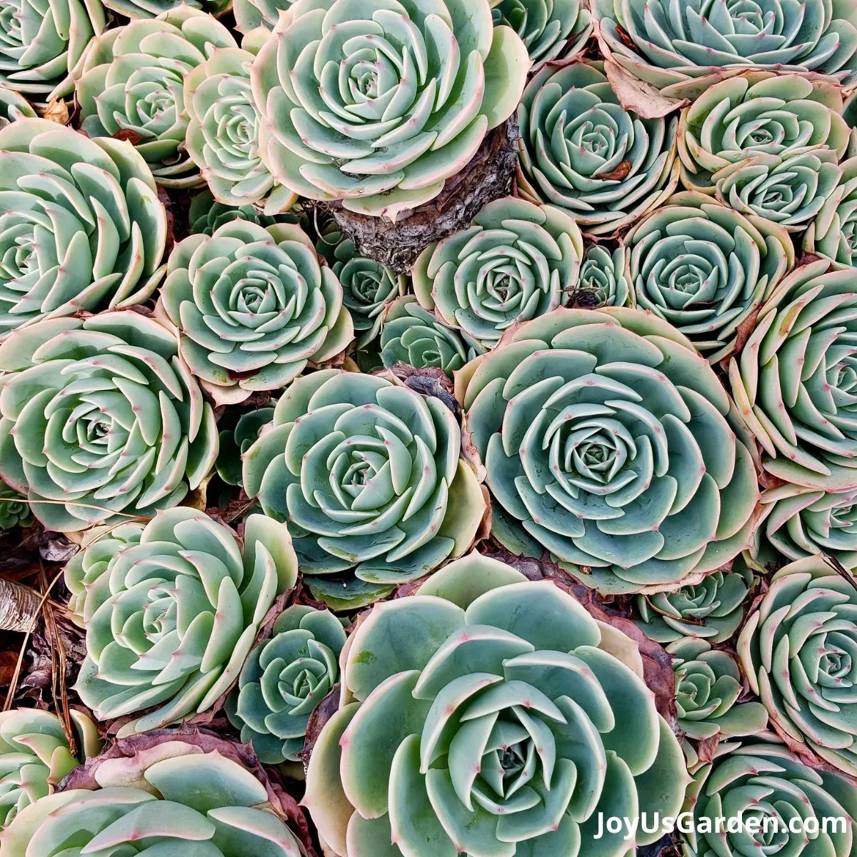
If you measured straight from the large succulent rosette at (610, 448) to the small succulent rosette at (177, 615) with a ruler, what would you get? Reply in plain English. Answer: Estimated: 20.4 centimetres.
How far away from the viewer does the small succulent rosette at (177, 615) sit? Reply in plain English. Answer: That's 39.6 centimetres.
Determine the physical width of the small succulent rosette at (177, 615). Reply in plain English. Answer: Around 11.2 centimetres across.
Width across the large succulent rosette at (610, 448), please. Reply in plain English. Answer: 14.3 centimetres wide.
